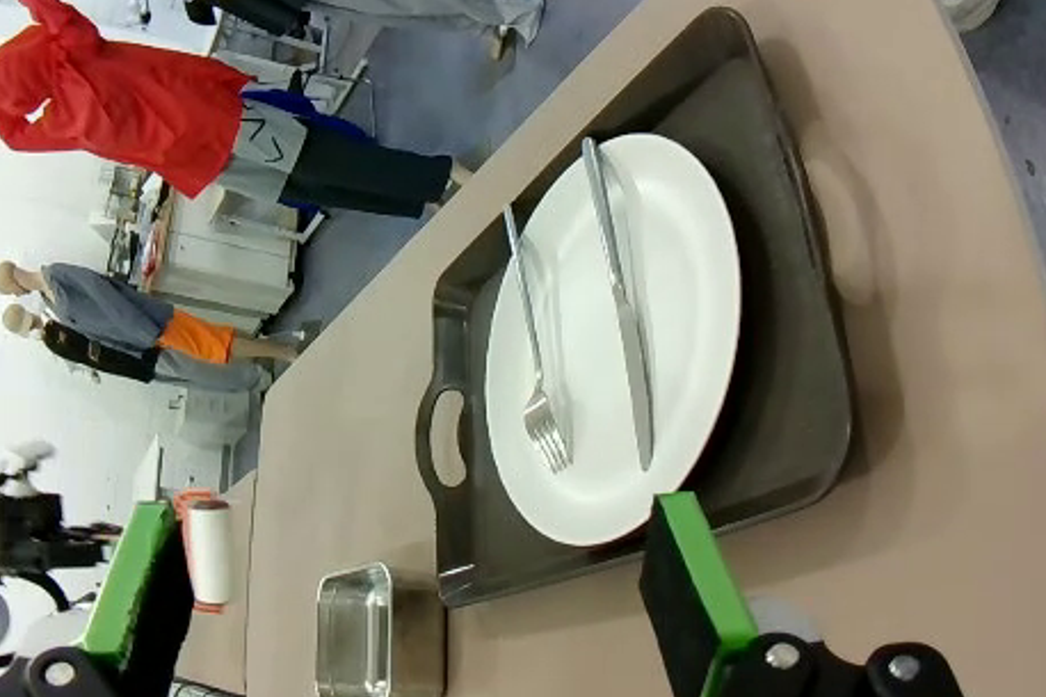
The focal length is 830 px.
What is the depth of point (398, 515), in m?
0.779
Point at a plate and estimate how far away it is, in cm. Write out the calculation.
Pixel: (670, 215)
Opposite edges: (568, 541), (658, 138)
Size in pixels = √((658 − 568)² + (541 − 138)²) = 413 px
Real size ≈ 25.3 cm
Distance from the camera = focal length × real size ÷ size in pixels = 830 × 25.3 ÷ 413 = 50.8 cm
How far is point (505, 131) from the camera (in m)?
2.711
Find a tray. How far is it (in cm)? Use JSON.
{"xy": [777, 451], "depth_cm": 37.8}
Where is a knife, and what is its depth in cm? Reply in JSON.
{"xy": [629, 332], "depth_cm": 48.3}
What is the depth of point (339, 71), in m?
5.038
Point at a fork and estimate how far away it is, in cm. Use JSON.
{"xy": [537, 412], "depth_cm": 54.6}
